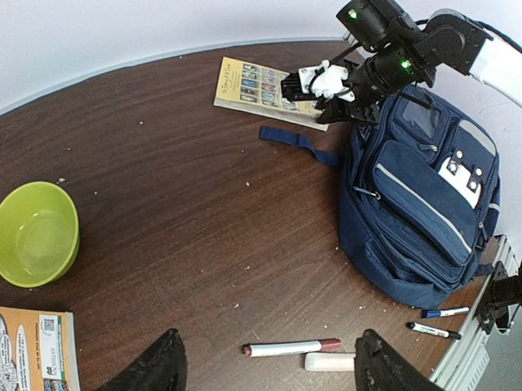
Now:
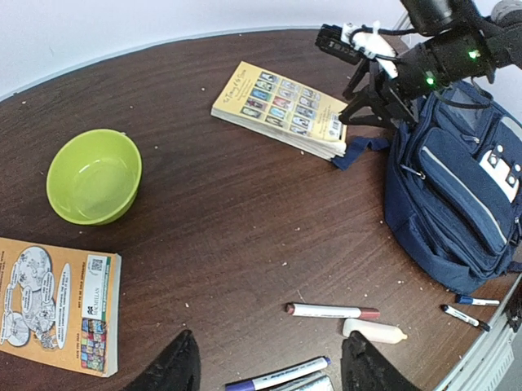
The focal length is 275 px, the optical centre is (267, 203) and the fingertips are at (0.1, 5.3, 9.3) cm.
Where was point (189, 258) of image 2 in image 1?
[139, 309]
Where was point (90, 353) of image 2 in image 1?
out of view
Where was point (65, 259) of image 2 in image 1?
[18, 320]
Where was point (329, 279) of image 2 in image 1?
[285, 316]
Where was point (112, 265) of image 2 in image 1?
[63, 324]
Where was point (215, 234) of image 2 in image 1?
[162, 282]
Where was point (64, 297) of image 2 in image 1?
[22, 359]
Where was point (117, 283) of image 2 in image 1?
[71, 341]
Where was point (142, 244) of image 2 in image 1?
[91, 299]
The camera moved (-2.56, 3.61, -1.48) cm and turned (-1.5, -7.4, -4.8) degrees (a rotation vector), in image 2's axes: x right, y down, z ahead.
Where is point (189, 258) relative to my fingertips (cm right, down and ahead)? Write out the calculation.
Match in image 1: (139, 309)
Lens distortion: too large to triangulate
Depth by eye: about 29.5 cm
Right of the camera: about -8.8 cm
Down from the camera: about 6.1 cm
Offset = (right, down, depth) - fingertips = (-8.8, 6.1, 29.5) - (0.1, 5.3, 9.3) = (-8.9, 0.8, 20.2) cm
Between the fingers? no
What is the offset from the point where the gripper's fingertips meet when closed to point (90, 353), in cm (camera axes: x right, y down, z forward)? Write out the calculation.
Match in image 1: out of view, so can't triangulate
Depth by eye: about 20.6 cm
Right of the camera: about -17.7 cm
Down from the camera: about 15.0 cm
Offset = (right, down, depth) - fingertips = (-17.7, 15.0, 20.6) - (0.1, 5.3, 9.3) = (-17.8, 9.7, 11.3) cm
Between the fingers? no
